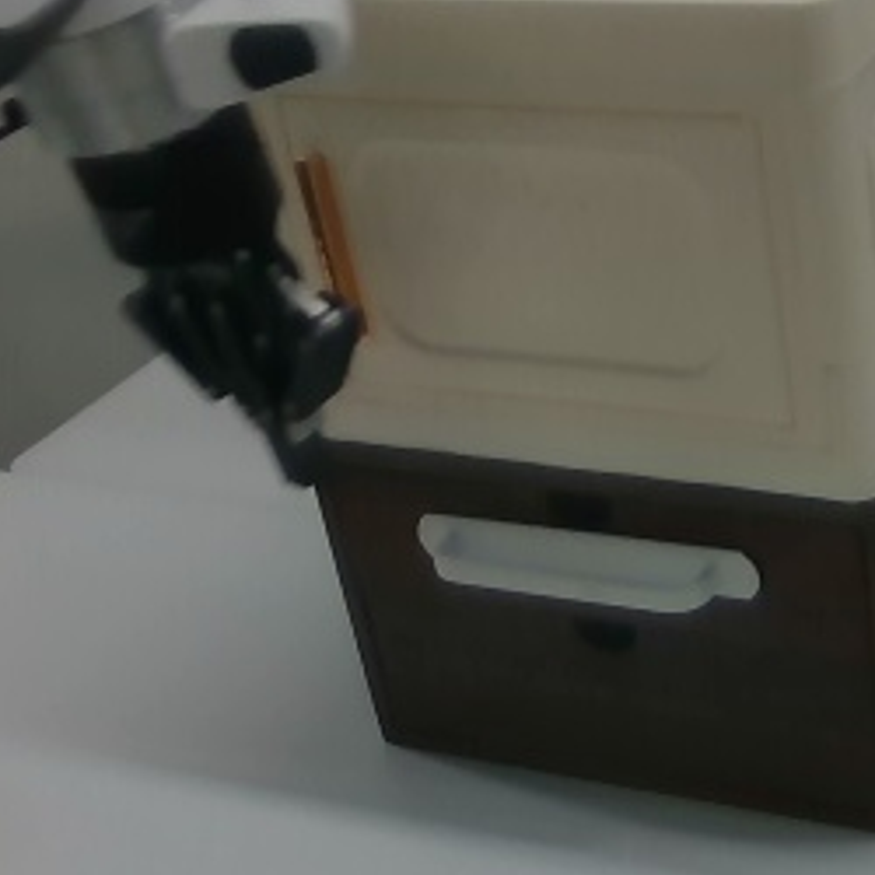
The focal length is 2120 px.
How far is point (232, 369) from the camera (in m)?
0.919
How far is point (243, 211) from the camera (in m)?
0.854
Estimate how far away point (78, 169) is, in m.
0.847
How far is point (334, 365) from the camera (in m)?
0.899
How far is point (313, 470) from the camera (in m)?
0.947
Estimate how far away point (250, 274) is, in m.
0.867
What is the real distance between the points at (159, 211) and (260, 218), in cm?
4.2
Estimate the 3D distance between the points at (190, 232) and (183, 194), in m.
0.016
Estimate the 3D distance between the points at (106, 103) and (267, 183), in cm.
8.0
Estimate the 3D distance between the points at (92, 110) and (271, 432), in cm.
17.7
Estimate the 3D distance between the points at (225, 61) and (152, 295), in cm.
15.3
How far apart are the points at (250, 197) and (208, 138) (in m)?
0.029
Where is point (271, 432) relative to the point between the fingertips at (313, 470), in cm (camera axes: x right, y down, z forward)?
-1.4, -1.5, -2.3
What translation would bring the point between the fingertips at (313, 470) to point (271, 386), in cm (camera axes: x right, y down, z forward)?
-0.9, -3.1, -5.0
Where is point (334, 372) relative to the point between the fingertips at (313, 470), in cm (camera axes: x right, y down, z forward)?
1.9, -3.7, -5.0
